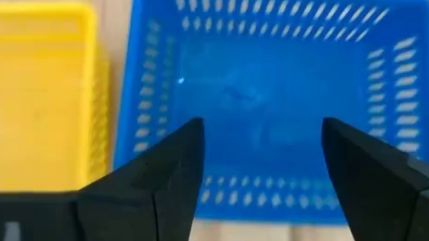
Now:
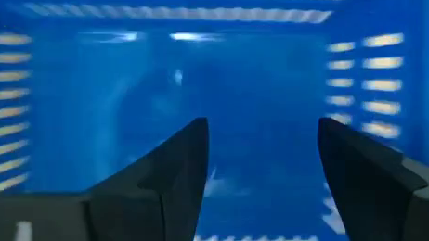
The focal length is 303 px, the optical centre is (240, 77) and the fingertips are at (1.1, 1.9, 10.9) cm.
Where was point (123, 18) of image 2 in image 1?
[238, 32]
